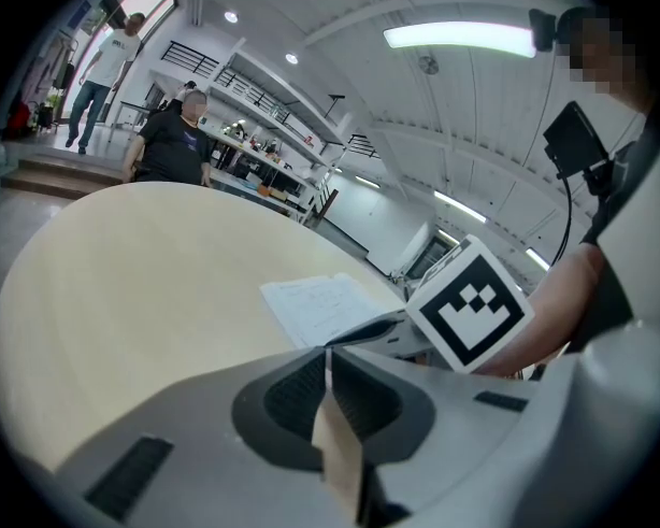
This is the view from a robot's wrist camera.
farther from viewpoint point (260, 243) vs point (346, 124):
point (346, 124)
point (241, 205) camera distance:
54.5 cm
point (305, 232) camera depth:
74.5 cm
more distant of point (269, 234) / point (370, 170):
point (370, 170)
direct distance point (305, 232)–point (370, 170):
528.3 cm
